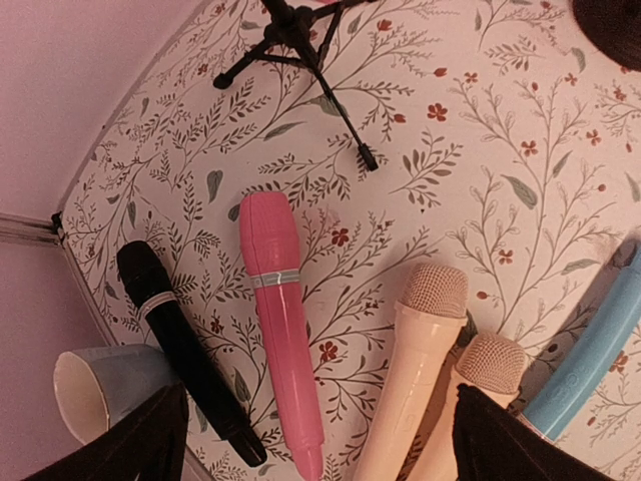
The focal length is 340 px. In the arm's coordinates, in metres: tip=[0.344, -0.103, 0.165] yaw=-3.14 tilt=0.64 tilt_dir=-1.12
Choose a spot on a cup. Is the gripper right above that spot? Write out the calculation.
Cup: at (101, 383)
Spot straight below the gripper: (386, 331)
Error right in the image ≈ -0.183 m
Error up in the image ≈ -0.041 m
Image right, in the arm's axes = (cos(yaw), sin(yaw)) = (cos(-3.14), sin(-3.14)) = (-1.000, -0.002)
Image up, in the arm's axes = (-sin(yaw), cos(yaw)) = (0.002, -1.000)
Move = error right · image right + error up · image up = -0.183 · (-1.000, -0.002) + (-0.041) · (0.002, -1.000) = (0.183, 0.041) m
New position = tip + move = (0.344, -0.103) + (0.183, 0.041) = (0.527, -0.062) m
Length of the move = √(0.183² + 0.041²) = 0.188 m
Lined up (within 0.02 m)? 0.188 ≥ 0.02, so no
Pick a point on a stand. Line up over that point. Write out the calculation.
Stand: at (290, 27)
Spot straight below the gripper: (386, 331)
Error right in the image ≈ -0.048 m
Error up in the image ≈ 0.215 m
Image right, in the arm's axes = (cos(yaw), sin(yaw)) = (cos(-3.14), sin(-3.14)) = (-1.000, -0.002)
Image up, in the arm's axes = (-sin(yaw), cos(yaw)) = (0.002, -1.000)
Move = error right · image right + error up · image up = -0.048 · (-1.000, -0.002) + 0.215 · (0.002, -1.000) = (0.048, -0.215) m
New position = tip + move = (0.344, -0.103) + (0.048, -0.215) = (0.392, -0.318) m
Length of the move = √(0.048² + (-0.215)²) = 0.220 m
Lined up before moving (within 0.02 m)? 0.220 ≥ 0.02, so no
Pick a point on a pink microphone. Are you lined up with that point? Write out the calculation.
Pink microphone: at (267, 225)
Spot straight below the gripper: (386, 331)
Error right in the image ≈ -0.078 m
Error up in the image ≈ 0.077 m
Image right, in the arm's axes = (cos(yaw), sin(yaw)) = (cos(-3.14), sin(-3.14)) = (-1.000, -0.002)
Image up, in the arm's axes = (-sin(yaw), cos(yaw)) = (0.002, -1.000)
Move = error right · image right + error up · image up = -0.078 · (-1.000, -0.002) + 0.077 · (0.002, -1.000) = (0.078, -0.077) m
New position = tip + move = (0.344, -0.103) + (0.078, -0.077) = (0.422, -0.180) m
Length of the move = √(0.078² + (-0.077)²) = 0.110 m
Lined up (within 0.02 m)? 0.110 ≥ 0.02, so no
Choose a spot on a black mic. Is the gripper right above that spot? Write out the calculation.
Black mic: at (143, 275)
Spot straight below the gripper: (386, 331)
Error right in the image ≈ -0.210 m
Error up in the image ≈ 0.040 m
Image right, in the arm's axes = (cos(yaw), sin(yaw)) = (cos(-3.14), sin(-3.14)) = (-1.000, -0.002)
Image up, in the arm's axes = (-sin(yaw), cos(yaw)) = (0.002, -1.000)
Move = error right · image right + error up · image up = -0.210 · (-1.000, -0.002) + 0.040 · (0.002, -1.000) = (0.210, -0.040) m
New position = tip + move = (0.344, -0.103) + (0.210, -0.040) = (0.554, -0.143) m
Length of the move = √(0.210² + (-0.040)²) = 0.214 m
Lined up (within 0.02 m)? 0.214 ≥ 0.02, so no
